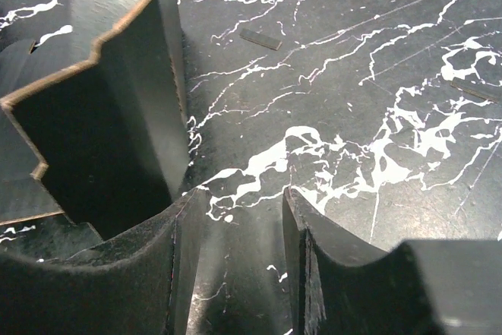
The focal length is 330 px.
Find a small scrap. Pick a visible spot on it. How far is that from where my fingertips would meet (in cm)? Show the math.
Where the fingertips would meet: at (241, 195), depth ≈ 14.9 cm
Small scrap: at (250, 35), depth ≈ 23.3 cm
Forward = object depth − fingertip depth = 23.3 − 14.9 = 8.4 cm
Right of the fingertips ≈ 0.2 cm
Down from the fingertips ≈ -10.3 cm
Distance = √(forward² + right² + down²) = √(8.4² + 0.2² + (-10.3)²) = 13.3 cm
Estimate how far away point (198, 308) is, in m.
0.169
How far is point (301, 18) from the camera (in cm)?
23.7
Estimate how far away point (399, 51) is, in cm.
22.2
